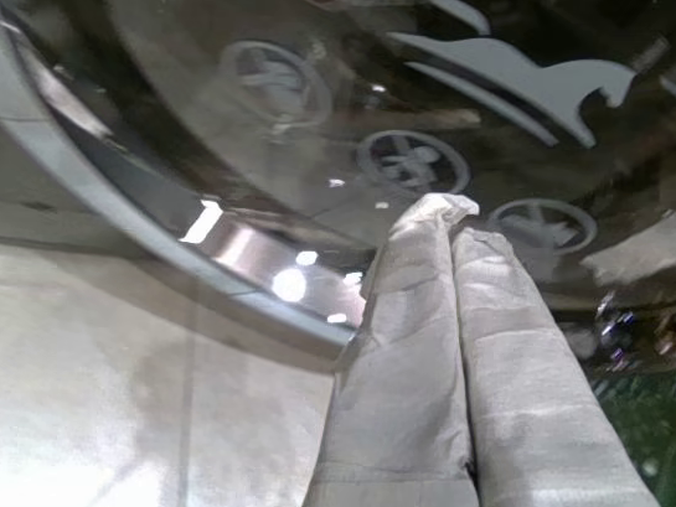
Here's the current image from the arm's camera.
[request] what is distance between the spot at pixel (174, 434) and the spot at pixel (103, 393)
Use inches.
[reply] Approx. 3.6in.
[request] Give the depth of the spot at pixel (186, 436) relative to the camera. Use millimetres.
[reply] Approx. 921mm.
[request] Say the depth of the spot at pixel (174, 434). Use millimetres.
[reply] Approx. 917mm.
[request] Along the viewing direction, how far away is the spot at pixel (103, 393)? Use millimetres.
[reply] Approx. 907mm.
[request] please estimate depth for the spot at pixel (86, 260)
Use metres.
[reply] Approx. 0.951m.
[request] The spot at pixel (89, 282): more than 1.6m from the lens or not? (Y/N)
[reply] N.
